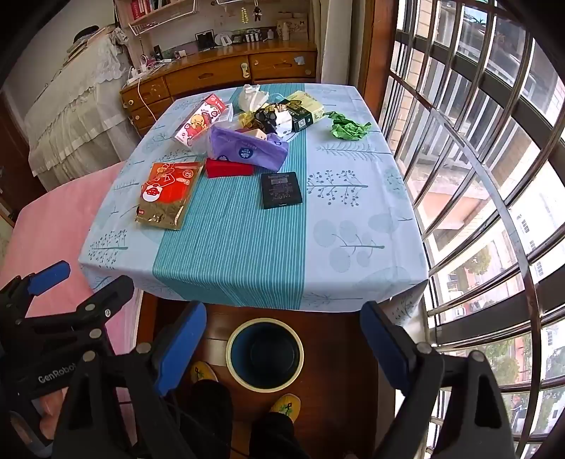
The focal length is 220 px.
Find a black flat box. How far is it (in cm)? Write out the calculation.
Pixel: (281, 190)
Edges: (261, 191), (300, 189)
Size in pixels = √((300 − 261)² + (191 − 189)²) = 39 px
Physical size ≈ 5.6 cm
Distance = focal length × physical size / size in pixels = 220 × 5.6 / 39 = 31.6 cm
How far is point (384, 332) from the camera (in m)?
0.082
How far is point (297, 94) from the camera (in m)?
0.380
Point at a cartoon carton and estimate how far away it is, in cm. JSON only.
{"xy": [200, 120], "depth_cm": 34.4}
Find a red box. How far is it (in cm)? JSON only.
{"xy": [230, 167], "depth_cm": 31.8}
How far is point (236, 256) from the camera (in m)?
0.262
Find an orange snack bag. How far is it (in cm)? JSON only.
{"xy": [168, 192], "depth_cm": 29.5}
